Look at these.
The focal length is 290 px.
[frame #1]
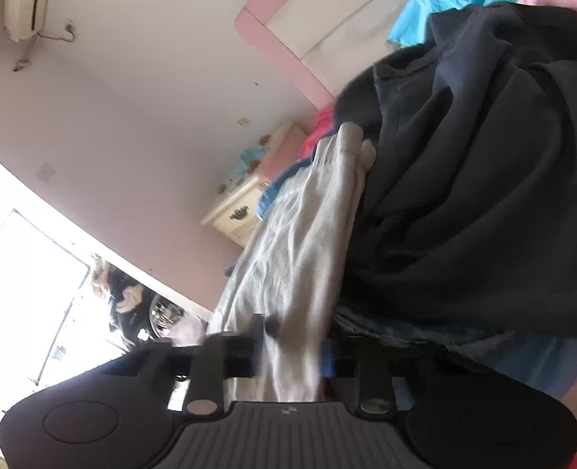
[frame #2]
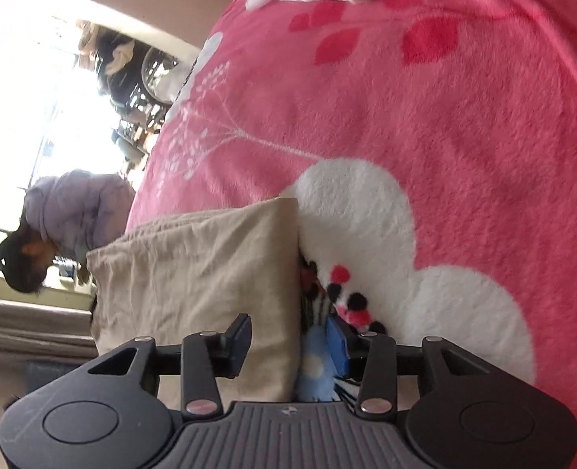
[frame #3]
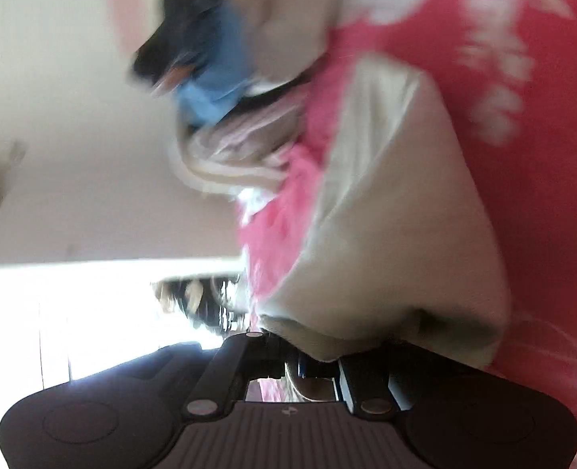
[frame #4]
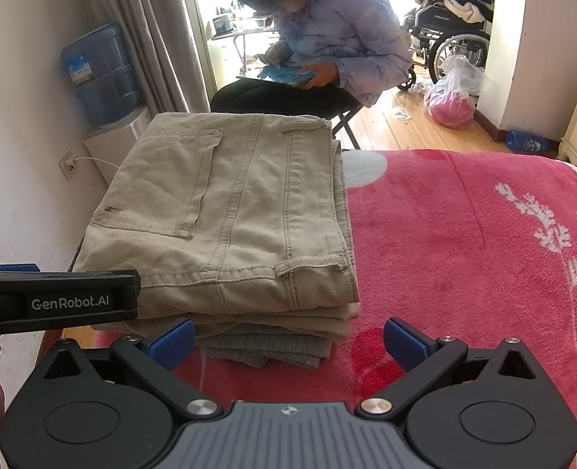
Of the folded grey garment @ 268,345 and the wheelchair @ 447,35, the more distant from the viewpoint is the wheelchair.
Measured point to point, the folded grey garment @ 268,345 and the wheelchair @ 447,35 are 1.81 meters apart.
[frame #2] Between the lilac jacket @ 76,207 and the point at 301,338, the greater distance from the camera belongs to the lilac jacket @ 76,207.
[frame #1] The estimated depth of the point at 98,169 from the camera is 1.31 meters.
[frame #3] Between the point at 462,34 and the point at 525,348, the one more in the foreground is the point at 525,348.
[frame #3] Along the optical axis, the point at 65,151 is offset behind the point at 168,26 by 1.25 meters.
